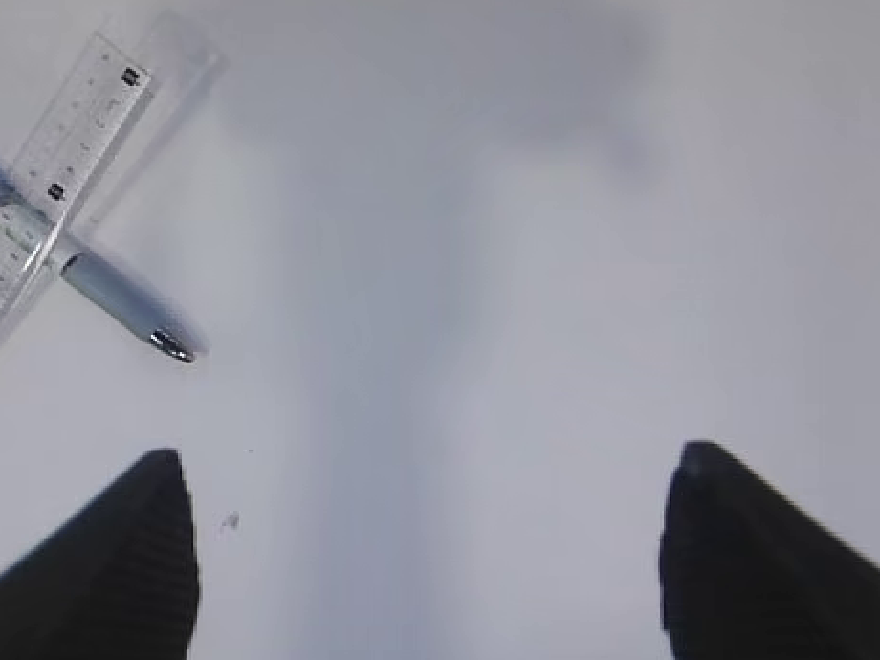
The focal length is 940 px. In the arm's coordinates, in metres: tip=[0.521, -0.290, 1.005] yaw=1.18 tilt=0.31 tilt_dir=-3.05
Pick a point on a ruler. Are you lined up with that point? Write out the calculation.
Ruler: pixel (83, 123)
Going straight down, the gripper lands at: (497, 257)
Offset right in the picture ~ -0.142 m
Offset up in the picture ~ 0.045 m
Picture right, in the arm's axes = (cos(yaw), sin(yaw)) = (cos(1.18), sin(1.18)) = (0.381, 0.925)
Picture up, in the arm's axes = (-sin(yaw), cos(yaw)) = (-0.925, 0.381)
Move = offset right * picture right + offset up * picture up = -0.142 * (0.381, 0.925) + 0.045 * (-0.925, 0.381) = (-0.096, -0.114) m
Goal = tip + move = (0.521, -0.290) + (-0.096, -0.114) = (0.425, -0.404) m
Distance to move = sqrt((-0.096)**2 + (-0.114)**2) = 0.149 m
Lined up (within 0.02 m)? 0.149 >= 0.02, so no
